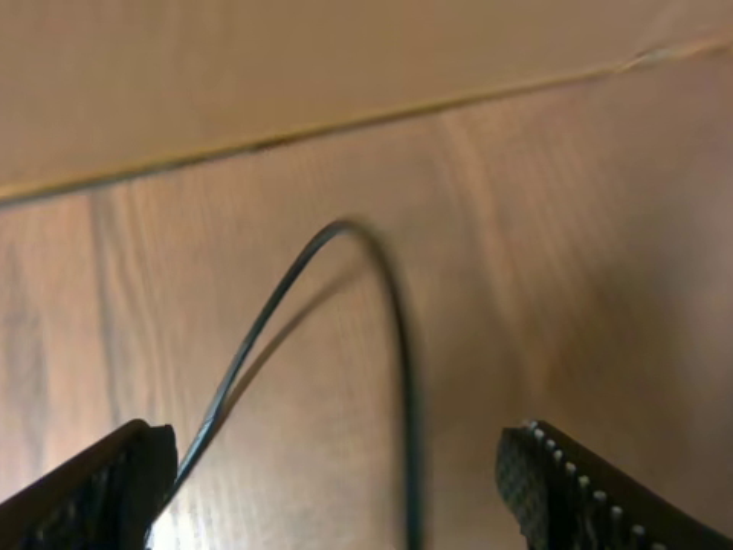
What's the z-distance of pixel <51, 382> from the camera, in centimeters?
approx. 22.4 cm
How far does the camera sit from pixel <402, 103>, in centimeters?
approx. 28.5 cm
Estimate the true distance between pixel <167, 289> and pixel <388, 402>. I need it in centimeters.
approx. 12.2 cm
